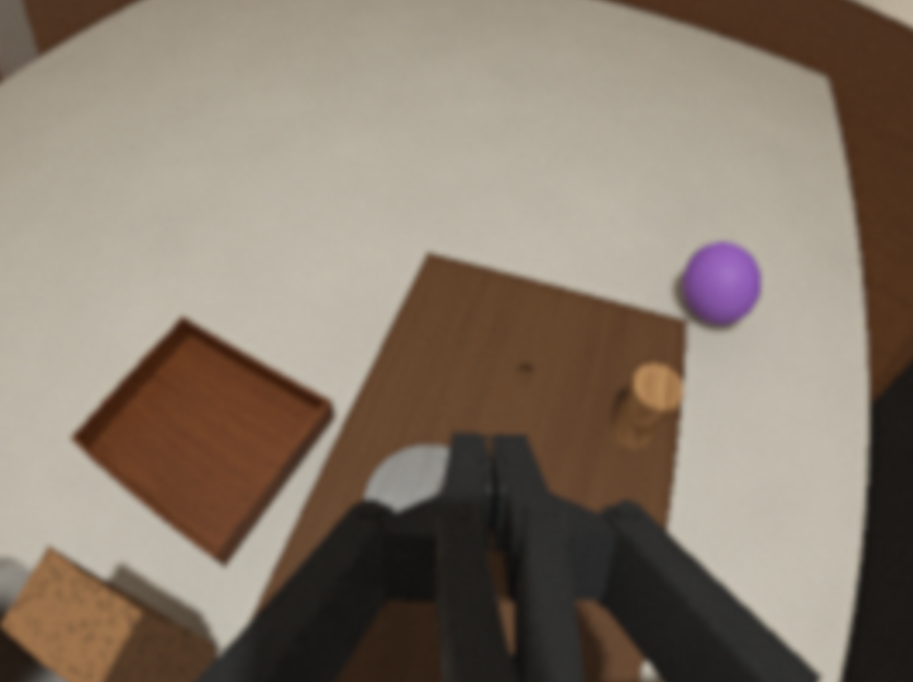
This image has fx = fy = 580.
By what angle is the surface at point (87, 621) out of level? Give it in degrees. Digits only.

0

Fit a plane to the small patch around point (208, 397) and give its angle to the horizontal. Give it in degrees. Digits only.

0

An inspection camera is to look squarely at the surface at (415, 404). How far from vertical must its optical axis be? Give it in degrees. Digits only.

0

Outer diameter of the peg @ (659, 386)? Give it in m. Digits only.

0.020

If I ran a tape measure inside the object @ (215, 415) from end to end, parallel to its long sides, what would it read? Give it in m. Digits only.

0.086

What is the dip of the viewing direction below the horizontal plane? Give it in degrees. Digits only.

53

